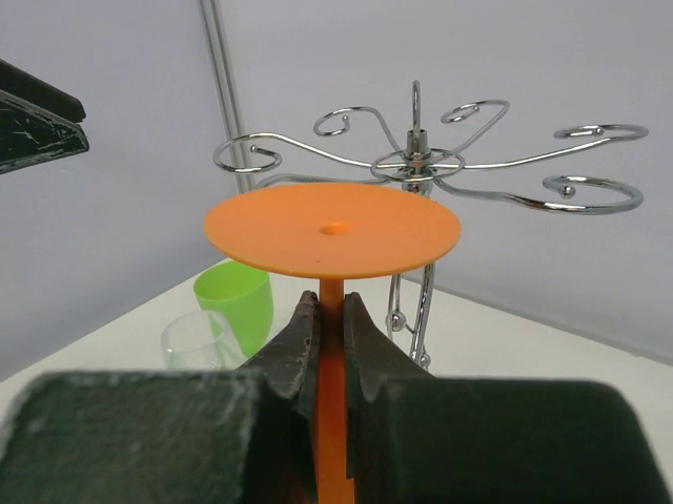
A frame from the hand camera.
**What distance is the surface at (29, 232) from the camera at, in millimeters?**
Estimated at 634 mm.

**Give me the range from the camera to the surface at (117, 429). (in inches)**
Roughly 1.3 in from the viewpoint.

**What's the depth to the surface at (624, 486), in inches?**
1.2 in.

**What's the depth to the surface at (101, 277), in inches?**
I'd estimate 29.0 in.

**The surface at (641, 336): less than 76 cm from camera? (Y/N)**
Y

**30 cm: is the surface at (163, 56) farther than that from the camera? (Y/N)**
Y

